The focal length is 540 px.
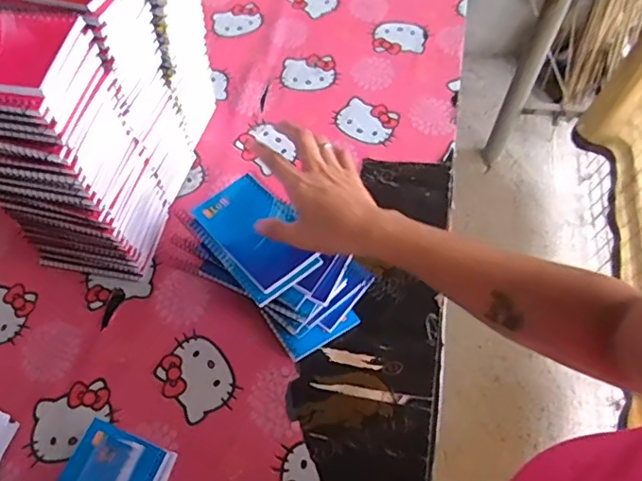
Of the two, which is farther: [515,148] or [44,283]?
[515,148]

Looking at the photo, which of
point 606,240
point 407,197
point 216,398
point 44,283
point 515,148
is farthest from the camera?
point 515,148

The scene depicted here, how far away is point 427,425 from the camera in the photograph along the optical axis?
536 millimetres

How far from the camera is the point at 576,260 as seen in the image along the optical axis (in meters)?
1.80

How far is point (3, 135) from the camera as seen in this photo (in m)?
0.41

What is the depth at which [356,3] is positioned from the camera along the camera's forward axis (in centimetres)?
89.3

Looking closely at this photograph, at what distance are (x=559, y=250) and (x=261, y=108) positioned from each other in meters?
1.36

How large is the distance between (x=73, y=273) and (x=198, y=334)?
0.17 meters

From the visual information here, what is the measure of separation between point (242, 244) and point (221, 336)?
10.7 centimetres

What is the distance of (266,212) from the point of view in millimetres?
578

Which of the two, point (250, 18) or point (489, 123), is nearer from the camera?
point (250, 18)

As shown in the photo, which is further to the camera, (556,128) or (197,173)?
(556,128)

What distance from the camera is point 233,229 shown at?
56.6cm

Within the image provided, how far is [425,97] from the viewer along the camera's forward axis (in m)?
0.78

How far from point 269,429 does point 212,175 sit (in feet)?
1.09

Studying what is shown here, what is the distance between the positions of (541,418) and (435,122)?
101.9 cm

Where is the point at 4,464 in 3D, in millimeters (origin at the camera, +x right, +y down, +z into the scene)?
(-311, 220, 501)

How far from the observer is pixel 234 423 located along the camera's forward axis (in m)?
0.53

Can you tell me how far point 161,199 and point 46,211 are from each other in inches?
5.60

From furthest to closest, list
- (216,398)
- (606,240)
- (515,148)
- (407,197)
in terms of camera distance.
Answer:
1. (515,148)
2. (606,240)
3. (407,197)
4. (216,398)

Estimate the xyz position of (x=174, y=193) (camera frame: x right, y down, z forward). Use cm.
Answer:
(-18.3, -5.9, 65.7)

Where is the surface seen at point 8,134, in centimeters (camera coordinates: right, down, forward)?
(-24.7, -8.4, 40.5)

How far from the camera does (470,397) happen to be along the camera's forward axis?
1.49 m
